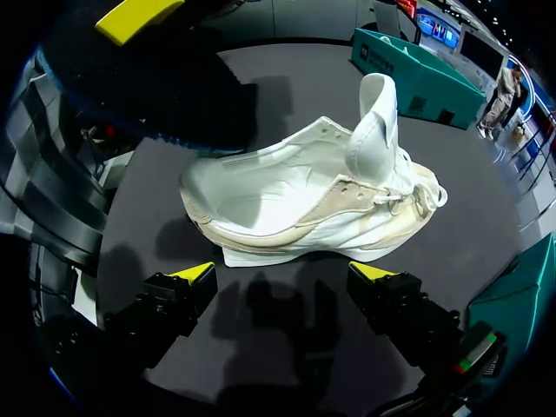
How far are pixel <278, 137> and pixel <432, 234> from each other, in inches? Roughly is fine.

Just about 11 in.

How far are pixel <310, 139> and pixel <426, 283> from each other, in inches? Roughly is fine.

Just about 9 in.

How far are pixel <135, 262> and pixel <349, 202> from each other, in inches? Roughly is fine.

Just about 11 in.

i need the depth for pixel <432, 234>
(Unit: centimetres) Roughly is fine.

Close to 19 cm.

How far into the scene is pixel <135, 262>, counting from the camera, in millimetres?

I'd estimate 202 mm.

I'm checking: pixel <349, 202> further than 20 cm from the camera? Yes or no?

no

